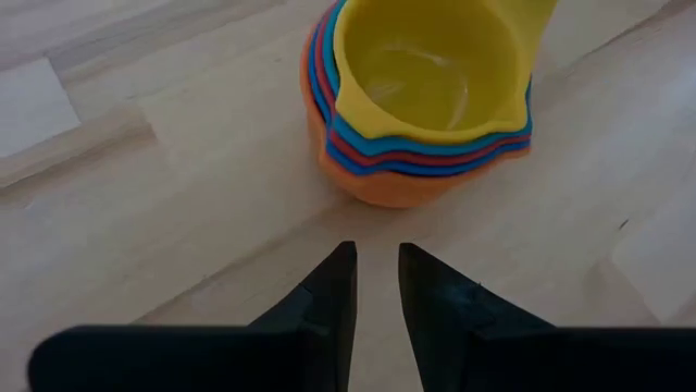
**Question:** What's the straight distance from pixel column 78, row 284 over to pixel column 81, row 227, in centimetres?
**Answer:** Approx. 2.5 centimetres.

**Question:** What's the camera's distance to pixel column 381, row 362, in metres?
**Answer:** Approx. 0.153 metres.

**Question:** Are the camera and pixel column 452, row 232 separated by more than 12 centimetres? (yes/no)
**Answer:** Yes.

